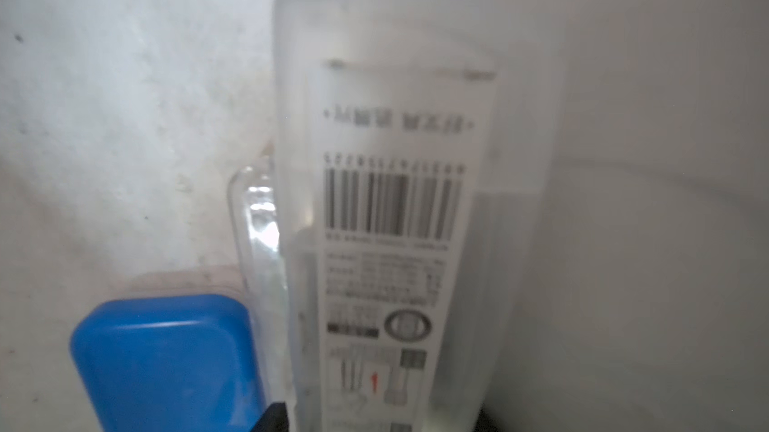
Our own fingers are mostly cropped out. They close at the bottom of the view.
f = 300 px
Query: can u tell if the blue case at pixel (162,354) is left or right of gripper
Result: left
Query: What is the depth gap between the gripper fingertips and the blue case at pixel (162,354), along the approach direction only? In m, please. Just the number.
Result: 0.009
